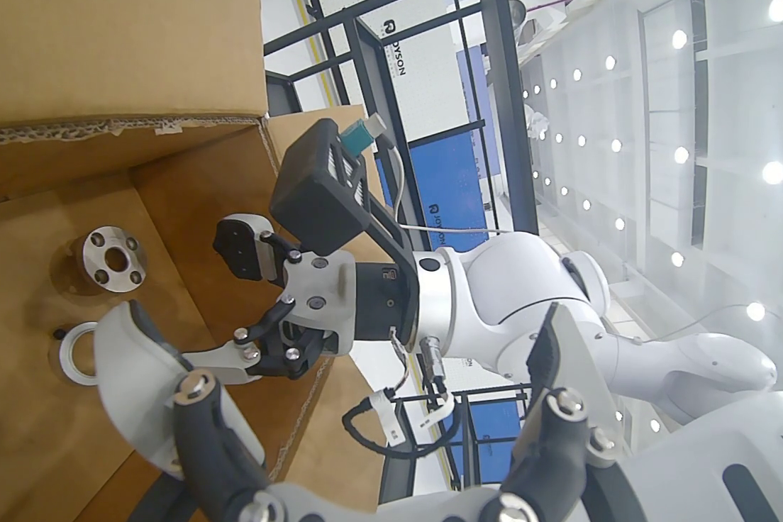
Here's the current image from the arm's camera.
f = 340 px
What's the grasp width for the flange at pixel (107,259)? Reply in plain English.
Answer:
That'd be about 0.05 m.
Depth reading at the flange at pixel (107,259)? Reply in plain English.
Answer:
About 0.27 m.
